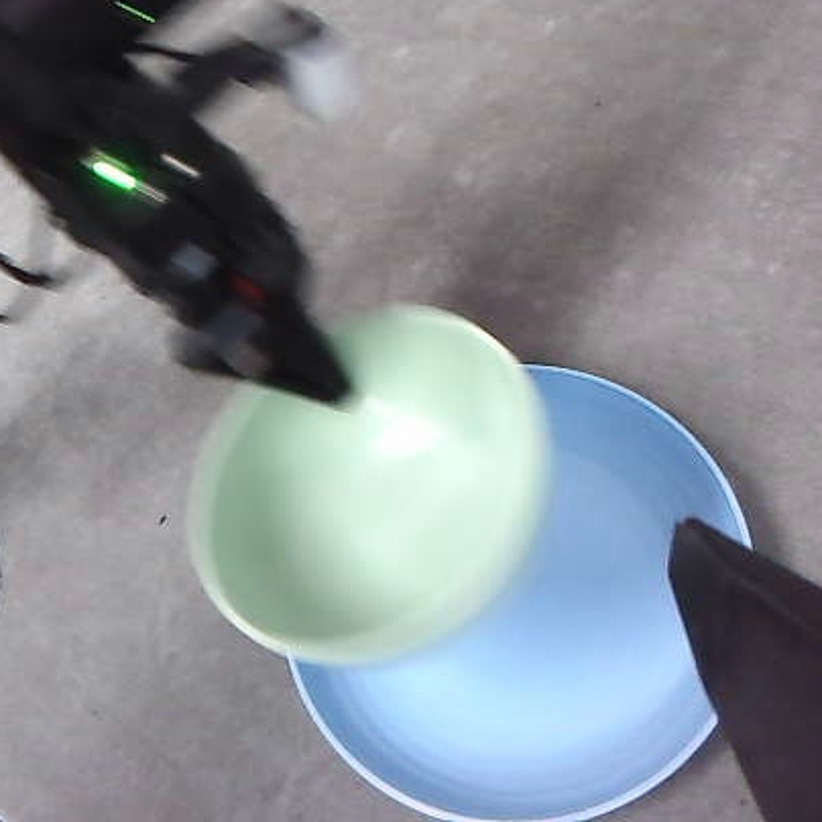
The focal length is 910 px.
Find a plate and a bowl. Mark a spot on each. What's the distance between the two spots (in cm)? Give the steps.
Plate: at (582, 662), depth ≈ 37.5 cm
Bowl: at (369, 487), depth ≈ 37.0 cm
Gap across the image ≈ 11.3 cm
Depth gap = 37.5 − 37.0 = 0.5 cm
Total distance = √(gap across the image² + depth gap²) = √(11.3² + 0.5²) = 11.3 cm
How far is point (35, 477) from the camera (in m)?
0.537
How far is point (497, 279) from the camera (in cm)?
50.4
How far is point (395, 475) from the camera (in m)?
0.369
